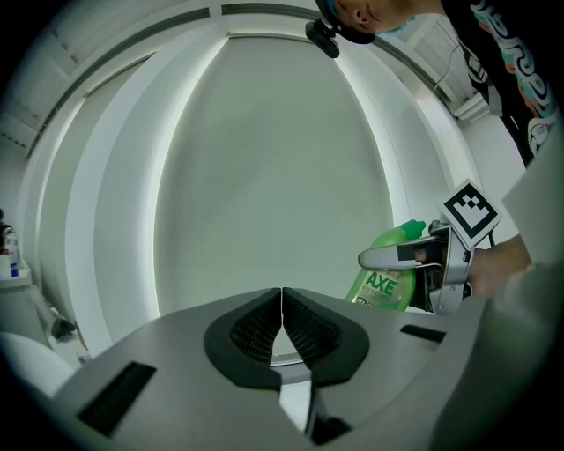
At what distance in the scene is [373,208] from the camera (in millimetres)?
400

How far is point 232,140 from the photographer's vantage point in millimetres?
352

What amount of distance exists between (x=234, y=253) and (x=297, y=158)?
325mm

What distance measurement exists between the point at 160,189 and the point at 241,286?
1.203 feet

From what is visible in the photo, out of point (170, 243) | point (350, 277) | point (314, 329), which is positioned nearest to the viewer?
point (314, 329)

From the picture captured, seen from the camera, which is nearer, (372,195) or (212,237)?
(212,237)

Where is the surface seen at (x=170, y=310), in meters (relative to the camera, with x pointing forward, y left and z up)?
(0.279, 0.323, -0.253)

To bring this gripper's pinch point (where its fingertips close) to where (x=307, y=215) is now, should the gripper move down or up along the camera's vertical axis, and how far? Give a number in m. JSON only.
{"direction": "up", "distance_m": 0.077}

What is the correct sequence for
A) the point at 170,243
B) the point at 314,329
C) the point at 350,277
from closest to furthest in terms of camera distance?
the point at 314,329 → the point at 170,243 → the point at 350,277

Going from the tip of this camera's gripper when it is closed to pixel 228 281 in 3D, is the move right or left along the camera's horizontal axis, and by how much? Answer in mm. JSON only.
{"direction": "left", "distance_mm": 145}

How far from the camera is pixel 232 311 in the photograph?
66mm

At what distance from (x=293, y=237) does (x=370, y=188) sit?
1.065ft

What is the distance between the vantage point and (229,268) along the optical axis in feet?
1.049

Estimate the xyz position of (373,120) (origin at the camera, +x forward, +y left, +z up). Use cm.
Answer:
(44.8, -42.2, 48.0)

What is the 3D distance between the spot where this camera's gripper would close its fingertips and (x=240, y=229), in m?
0.253

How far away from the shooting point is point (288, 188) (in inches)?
14.23

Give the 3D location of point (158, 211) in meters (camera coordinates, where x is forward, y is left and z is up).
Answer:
(0.301, 0.354, 0.035)

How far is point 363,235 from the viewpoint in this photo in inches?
15.14

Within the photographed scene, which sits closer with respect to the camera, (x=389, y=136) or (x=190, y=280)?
(x=190, y=280)

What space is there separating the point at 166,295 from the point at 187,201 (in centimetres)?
27.8

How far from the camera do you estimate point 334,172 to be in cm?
39.0

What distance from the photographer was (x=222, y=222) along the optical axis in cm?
32.7

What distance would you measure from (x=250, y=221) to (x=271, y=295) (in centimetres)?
26.4

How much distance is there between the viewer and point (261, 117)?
14.77 inches

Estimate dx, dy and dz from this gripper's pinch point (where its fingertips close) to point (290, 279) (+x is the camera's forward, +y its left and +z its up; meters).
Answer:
(0.231, -0.015, -0.096)

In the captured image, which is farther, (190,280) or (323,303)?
(190,280)

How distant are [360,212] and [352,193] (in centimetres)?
6.7
